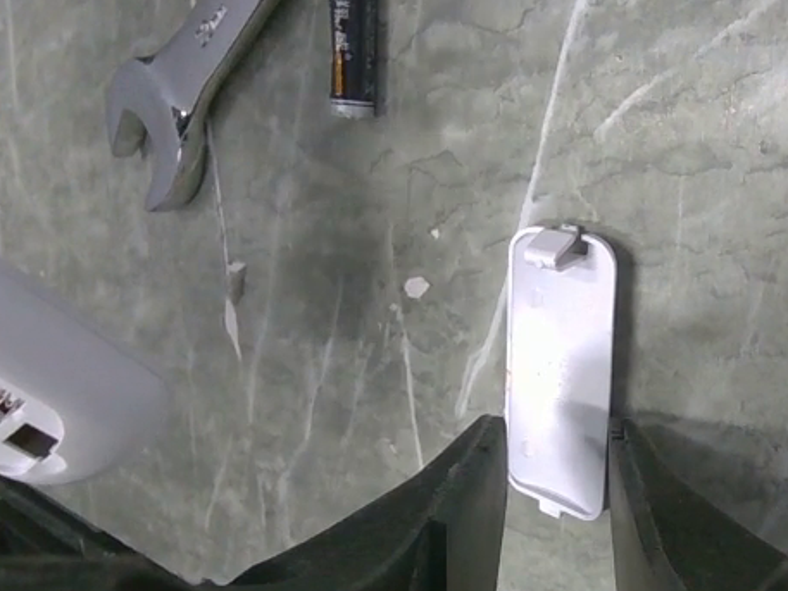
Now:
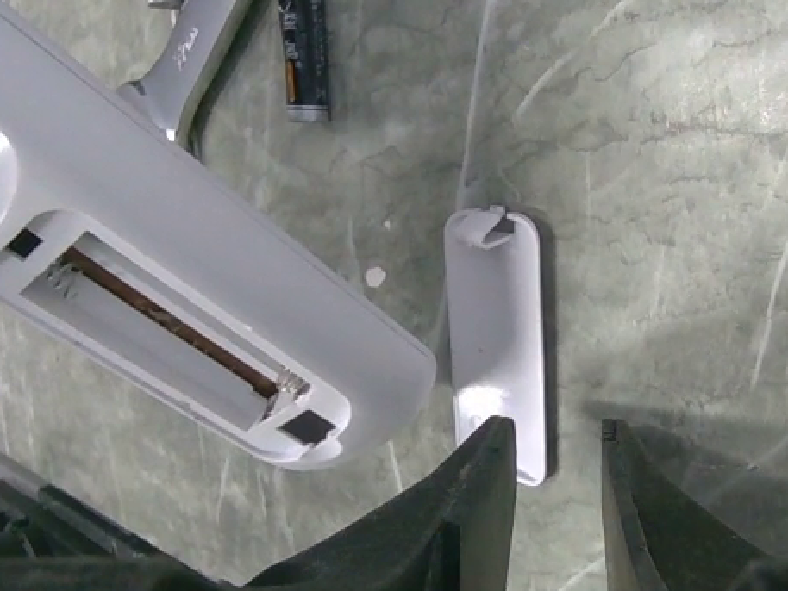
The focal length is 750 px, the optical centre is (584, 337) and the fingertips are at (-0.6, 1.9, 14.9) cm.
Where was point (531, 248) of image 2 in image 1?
[607, 272]
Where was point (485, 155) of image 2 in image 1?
[559, 170]
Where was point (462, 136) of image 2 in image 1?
[534, 148]
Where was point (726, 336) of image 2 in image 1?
out of view
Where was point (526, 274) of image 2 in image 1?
[598, 299]
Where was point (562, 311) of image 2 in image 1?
[637, 340]
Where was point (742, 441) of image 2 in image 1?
out of view
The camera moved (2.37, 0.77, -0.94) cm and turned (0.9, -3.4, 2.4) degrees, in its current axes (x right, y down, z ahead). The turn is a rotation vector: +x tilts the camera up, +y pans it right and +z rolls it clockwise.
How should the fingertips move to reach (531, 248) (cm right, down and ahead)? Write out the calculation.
Same point in image 1: (607, 272)
Lens distortion: small
Corrected for the turn = (607, 272) rotated by (-0.9, 3.4, -2.4) degrees = (649, 282)
Disparity in x = 649 - 531 = 118 px
Pixels from centre = 649 - 584 = 65 px
Depth = (focal length * move right - pixels from centre * move ahead) / disparity = (750 * 2.37 - 65 * (-0.94)) / 118 = (1777.5 - (-61.1)) / 118 = 1838.6 / 118 = 15.6 cm
Right of the camera = (x - centre x) * depth / focal length = (531 - 584) * 15.6 / 750 = -1.1 cm
Down from the camera = (y - centre y) * depth / focal length = (248 - 337) * 15.6 / 750 = -1.9 cm
From the fingertips = (right, down, depth) - fingertips = (-1.1, -1.9, 15.6) - (-0.6, 1.9, 14.9) = (-0.5, -3.8, 0.7) cm
Between the fingers? no
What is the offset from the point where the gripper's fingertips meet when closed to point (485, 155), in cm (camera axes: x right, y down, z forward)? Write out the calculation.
Same point in image 1: (559, 170)
Lens distortion: small
Corrected for the turn = (559, 170) rotated by (-0.9, 3.4, -2.4) degrees = (597, 183)
Disparity in x = 597 - 485 = 112 px
Pixels from centre = 597 - 584 = 13 px
Depth = (focal length * move right - pixels from centre * move ahead) / disparity = (750 * 2.37 - 13 * (-0.94)) / 112 = (1777.5 - (-12.22)) / 112 = 1789.72 / 112 = 16.0 cm
Right of the camera = (x - centre x) * depth / focal length = (485 - 584) * 16.0 / 750 = -2.1 cm
Down from the camera = (y - centre y) * depth / focal length = (155 - 337) * 16.0 / 750 = -3.9 cm
From the fingertips = (right, down, depth) - fingertips = (-2.1, -3.9, 16.0) - (-0.6, 1.9, 14.9) = (-1.5, -5.8, 1.1) cm
Between the fingers? no
